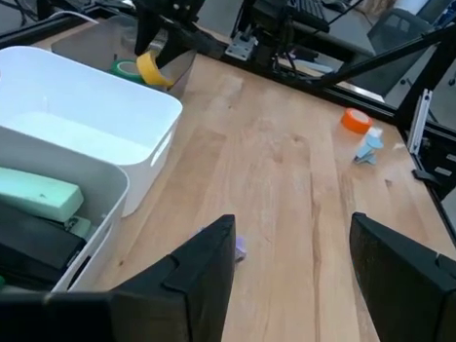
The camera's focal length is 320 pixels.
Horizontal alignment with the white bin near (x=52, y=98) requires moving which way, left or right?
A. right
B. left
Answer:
B
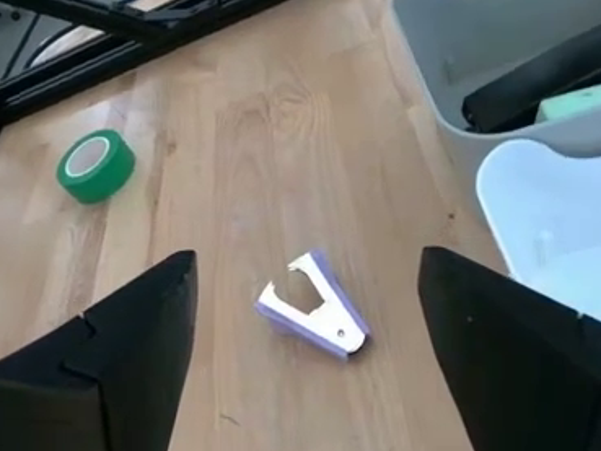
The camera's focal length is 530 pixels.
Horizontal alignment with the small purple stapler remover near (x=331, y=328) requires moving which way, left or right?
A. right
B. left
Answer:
A
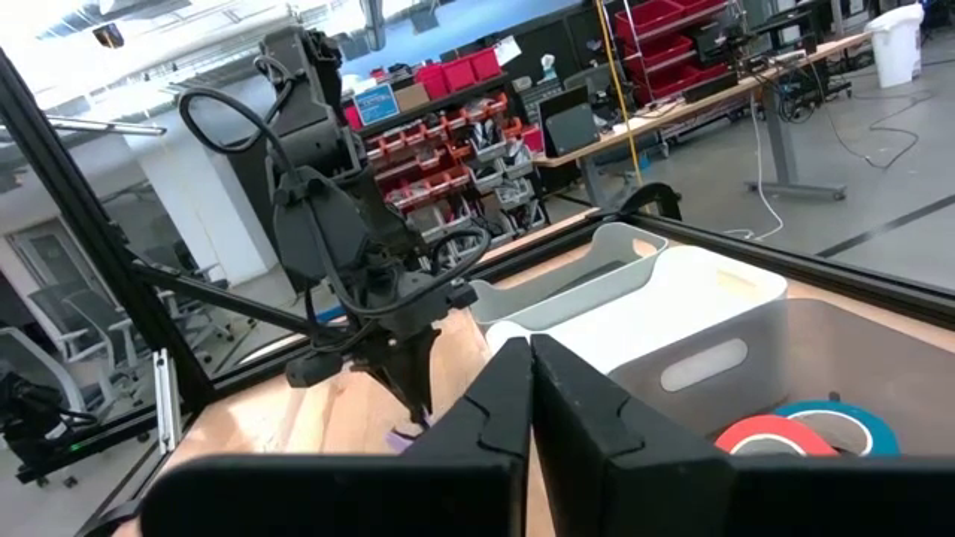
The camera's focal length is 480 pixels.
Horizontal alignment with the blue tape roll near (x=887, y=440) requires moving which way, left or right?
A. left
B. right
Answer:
B
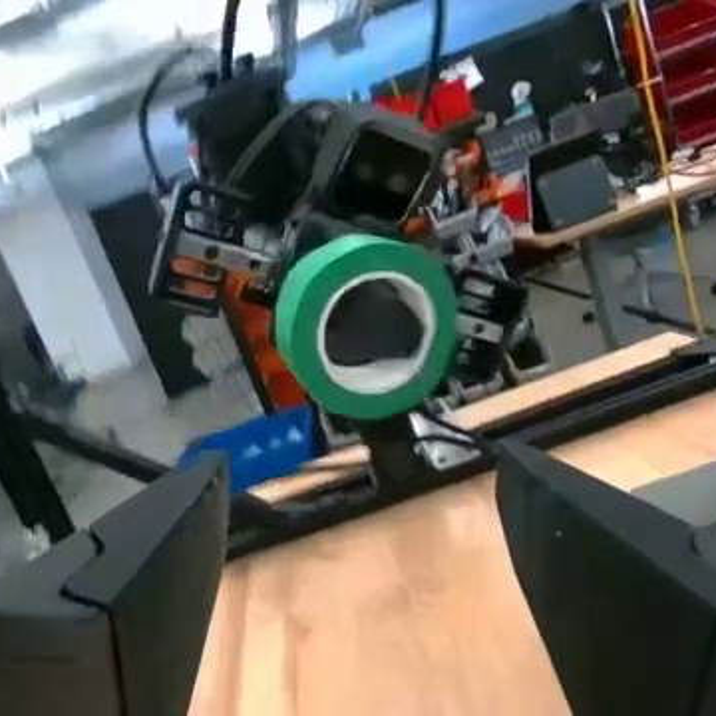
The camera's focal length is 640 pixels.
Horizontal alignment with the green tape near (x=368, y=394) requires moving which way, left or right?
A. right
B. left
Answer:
A
